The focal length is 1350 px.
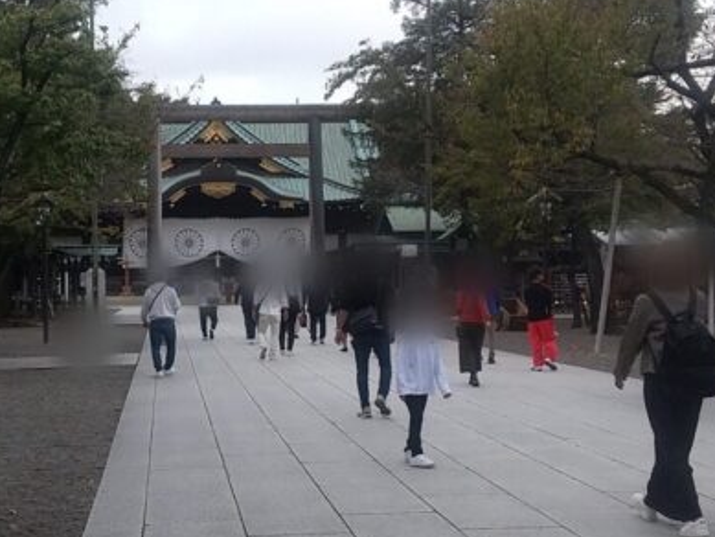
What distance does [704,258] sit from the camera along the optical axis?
855 cm

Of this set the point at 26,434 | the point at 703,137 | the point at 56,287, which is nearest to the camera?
the point at 26,434

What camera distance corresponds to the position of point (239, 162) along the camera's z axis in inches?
1727

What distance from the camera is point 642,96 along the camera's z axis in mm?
29708

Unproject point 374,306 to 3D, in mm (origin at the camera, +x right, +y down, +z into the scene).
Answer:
(146, 356, 12923)

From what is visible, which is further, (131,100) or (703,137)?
(131,100)

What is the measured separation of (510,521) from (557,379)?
1112cm

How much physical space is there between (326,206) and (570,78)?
73.0 feet

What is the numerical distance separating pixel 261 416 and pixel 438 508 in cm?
591

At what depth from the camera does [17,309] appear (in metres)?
50.6

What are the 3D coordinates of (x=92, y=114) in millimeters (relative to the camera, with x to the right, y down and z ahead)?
(-4926, -2866, 24801)

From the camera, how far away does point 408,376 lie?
11.0m

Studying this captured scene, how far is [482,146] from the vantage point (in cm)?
2862

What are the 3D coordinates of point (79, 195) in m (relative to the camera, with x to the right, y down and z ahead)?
(-6.11, -1.60, 29.33)

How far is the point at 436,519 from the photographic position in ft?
27.9

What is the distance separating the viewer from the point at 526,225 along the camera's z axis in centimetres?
3294

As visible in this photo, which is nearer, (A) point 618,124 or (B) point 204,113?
(A) point 618,124

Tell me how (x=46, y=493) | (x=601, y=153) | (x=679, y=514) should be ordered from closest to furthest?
(x=679, y=514)
(x=46, y=493)
(x=601, y=153)

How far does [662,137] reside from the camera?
2909 cm

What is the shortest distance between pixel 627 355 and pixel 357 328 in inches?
205

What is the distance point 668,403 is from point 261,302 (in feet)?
56.0

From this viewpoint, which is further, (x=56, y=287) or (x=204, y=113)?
(x=56, y=287)

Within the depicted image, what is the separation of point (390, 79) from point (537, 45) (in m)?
14.7
